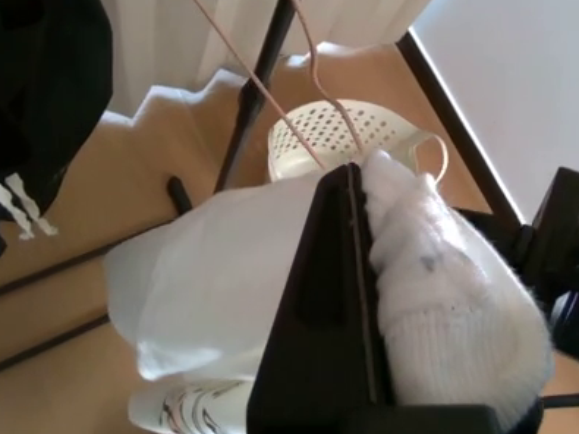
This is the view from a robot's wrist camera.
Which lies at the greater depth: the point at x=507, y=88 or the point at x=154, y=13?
The point at x=507, y=88 lies farther out.
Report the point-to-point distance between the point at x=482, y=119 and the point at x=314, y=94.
Around 0.58 m.
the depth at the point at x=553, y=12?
It's about 1.20 m away.
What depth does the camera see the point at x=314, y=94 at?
It's about 1.62 m away.
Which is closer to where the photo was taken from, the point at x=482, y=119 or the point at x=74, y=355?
The point at x=74, y=355, by the look of it.
